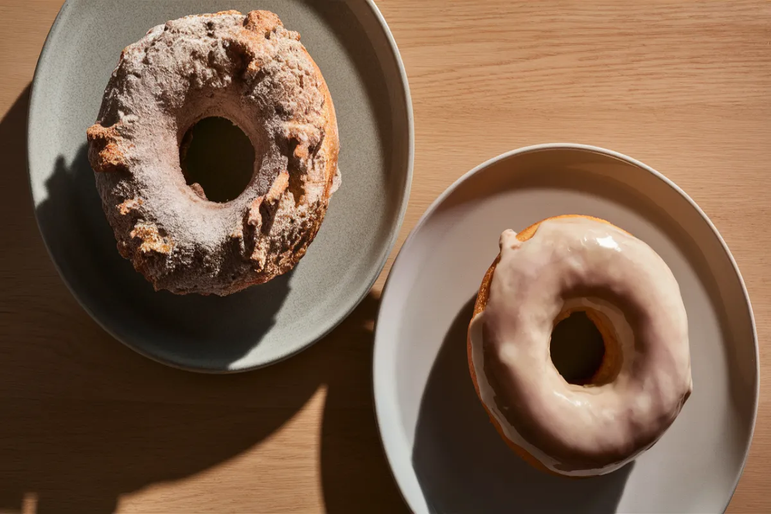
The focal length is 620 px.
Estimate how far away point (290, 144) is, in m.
0.205
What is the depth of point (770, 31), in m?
0.267
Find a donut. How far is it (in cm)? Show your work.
Location: (160, 124)
Edges: (197, 293), (232, 11)
Size in pixels = sqrt((232 - 197)^2 + (293 - 11)^2) = 284 px
Physical size: about 9.5 cm
Distance = focal length * physical size / size in pixels = 620 * 9.5 / 284 = 20.7 cm
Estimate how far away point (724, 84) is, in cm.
26.7
